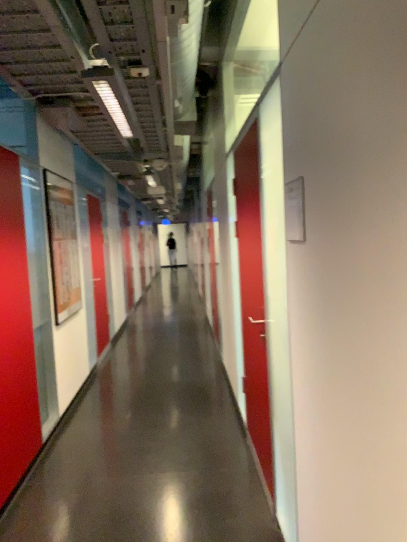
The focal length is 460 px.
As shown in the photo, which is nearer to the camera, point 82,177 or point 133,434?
point 133,434

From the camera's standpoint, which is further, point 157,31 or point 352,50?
point 157,31

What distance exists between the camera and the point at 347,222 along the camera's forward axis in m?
1.11

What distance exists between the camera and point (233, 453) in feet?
10.4

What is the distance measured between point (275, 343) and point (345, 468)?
829 mm

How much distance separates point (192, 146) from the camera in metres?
4.00

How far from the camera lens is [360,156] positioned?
102 centimetres

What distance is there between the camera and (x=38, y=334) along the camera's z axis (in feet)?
11.7

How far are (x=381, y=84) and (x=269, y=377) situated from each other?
60.0 inches

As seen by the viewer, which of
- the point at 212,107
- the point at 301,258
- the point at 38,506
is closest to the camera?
the point at 301,258

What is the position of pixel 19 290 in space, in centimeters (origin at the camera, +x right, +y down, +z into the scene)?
(-120, 16, 300)

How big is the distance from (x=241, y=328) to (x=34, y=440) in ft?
4.96

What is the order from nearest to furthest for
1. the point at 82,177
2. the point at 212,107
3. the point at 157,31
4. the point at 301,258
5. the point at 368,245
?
the point at 368,245 → the point at 301,258 → the point at 157,31 → the point at 212,107 → the point at 82,177

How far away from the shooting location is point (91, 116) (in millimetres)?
2812

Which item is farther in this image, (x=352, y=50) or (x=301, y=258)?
(x=301, y=258)

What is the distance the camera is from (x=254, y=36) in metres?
3.72

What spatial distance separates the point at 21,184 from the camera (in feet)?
10.1

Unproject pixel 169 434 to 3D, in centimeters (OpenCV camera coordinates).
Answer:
(-26, 131, 355)

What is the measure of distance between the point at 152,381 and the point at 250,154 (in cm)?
297

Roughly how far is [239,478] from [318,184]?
2177 millimetres

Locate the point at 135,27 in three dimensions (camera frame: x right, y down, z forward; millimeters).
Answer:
(-272, -966, 1854)

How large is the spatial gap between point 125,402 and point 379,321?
12.0 feet

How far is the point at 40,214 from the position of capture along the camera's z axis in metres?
3.44
